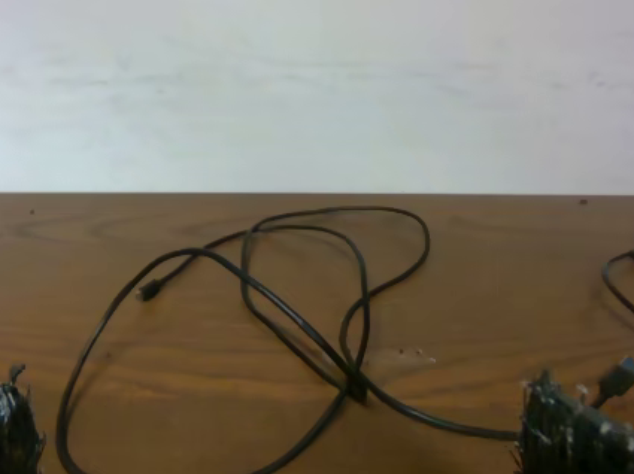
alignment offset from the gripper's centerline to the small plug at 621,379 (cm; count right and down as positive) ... (22.6, 12.4)
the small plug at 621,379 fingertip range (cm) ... 31.5
